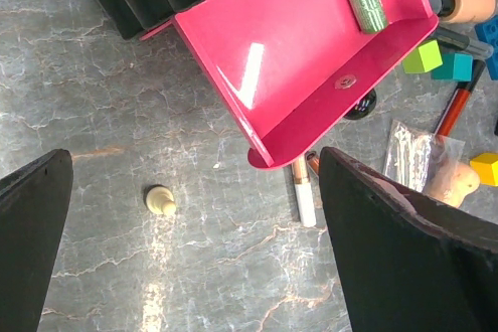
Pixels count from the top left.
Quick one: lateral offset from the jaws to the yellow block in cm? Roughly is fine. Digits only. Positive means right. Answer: +30
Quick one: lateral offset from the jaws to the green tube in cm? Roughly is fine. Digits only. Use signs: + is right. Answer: +12
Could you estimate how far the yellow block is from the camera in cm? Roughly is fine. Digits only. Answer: 44
